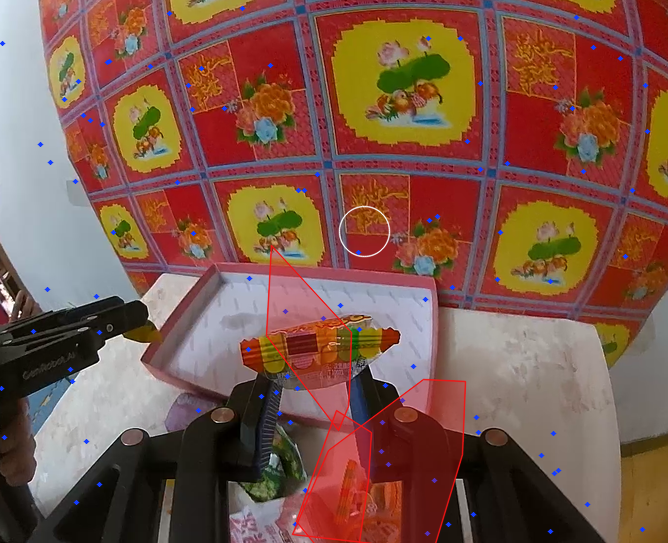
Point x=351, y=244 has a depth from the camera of 31.7 cm.
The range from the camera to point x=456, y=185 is 24.3 cm.
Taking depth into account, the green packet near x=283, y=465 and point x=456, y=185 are 26.3 cm apart.
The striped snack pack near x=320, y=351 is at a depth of 9.4 cm.
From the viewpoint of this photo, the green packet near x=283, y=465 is 17.7 cm away.
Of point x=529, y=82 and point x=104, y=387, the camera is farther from point x=104, y=387.
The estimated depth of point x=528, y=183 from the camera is 21.6 cm.
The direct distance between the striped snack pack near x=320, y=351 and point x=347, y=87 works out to 21.6 cm.
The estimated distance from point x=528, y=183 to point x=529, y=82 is 8.9 cm.
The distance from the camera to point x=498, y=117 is 19.4 cm.
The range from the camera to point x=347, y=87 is 21.6 cm.
